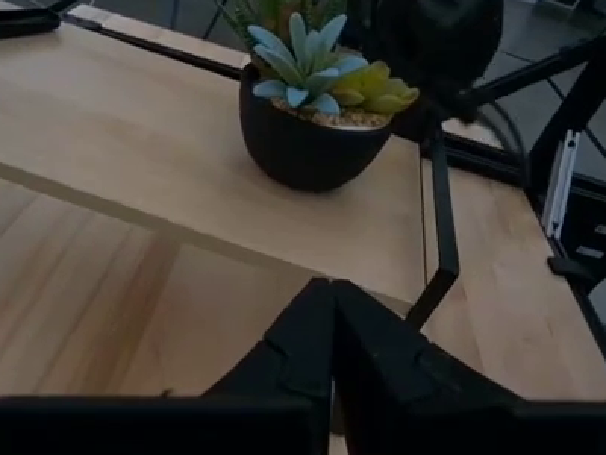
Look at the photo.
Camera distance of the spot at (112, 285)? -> 40.2 centimeters
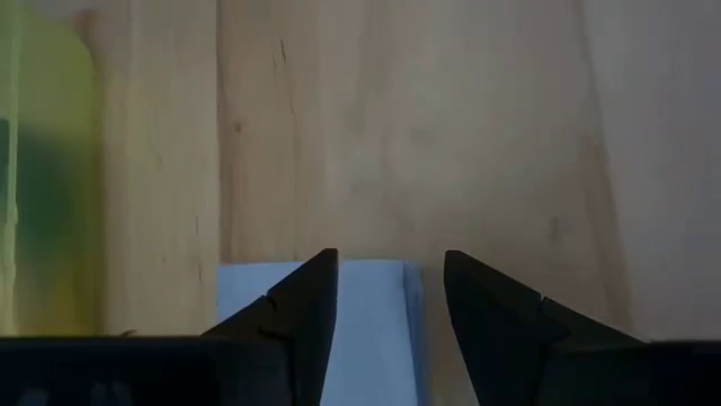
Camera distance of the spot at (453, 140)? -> 13.1 centimeters
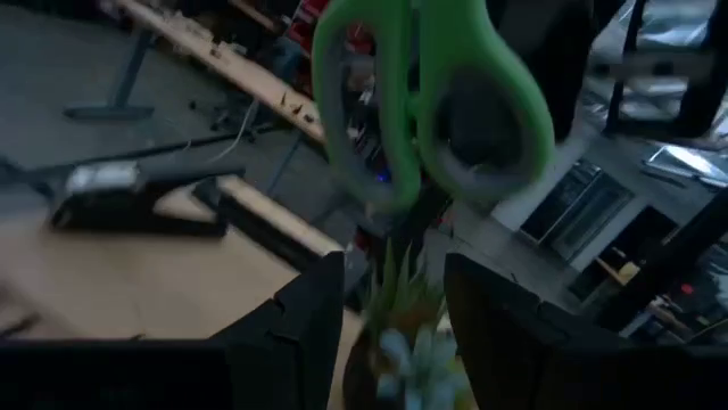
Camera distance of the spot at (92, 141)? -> 212.3 centimeters
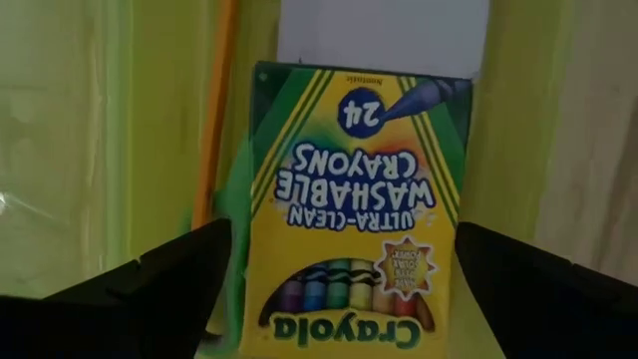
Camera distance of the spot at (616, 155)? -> 12.7 centimeters
